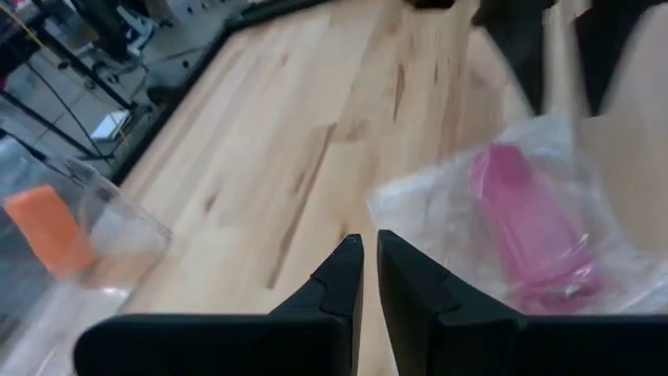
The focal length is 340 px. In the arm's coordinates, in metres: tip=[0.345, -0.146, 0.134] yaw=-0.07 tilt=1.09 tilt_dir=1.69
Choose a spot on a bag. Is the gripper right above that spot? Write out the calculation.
Bag: at (523, 230)
Going straight down, the gripper lands at: (433, 364)
Gap right in the image ≈ 0.079 m
Gap up in the image ≈ 0.078 m
Image right, in the arm's axes = (cos(yaw), sin(yaw)) = (cos(-0.07), sin(-0.07)) = (0.998, -0.070)
Image up, in the arm's axes = (-sin(yaw), cos(yaw)) = (0.070, 0.998)
Move = gap right × image right + gap up × image up = 0.079 × (0.998, -0.070) + 0.078 × (0.070, 0.998) = (0.084, 0.072) m
New position = tip + move = (0.345, -0.146) + (0.084, 0.072) = (0.429, -0.074) m
Length of the move = √(0.084² + 0.072²) = 0.111 m
Lined up (within 0.02 m)? 0.111 ≥ 0.02, so no
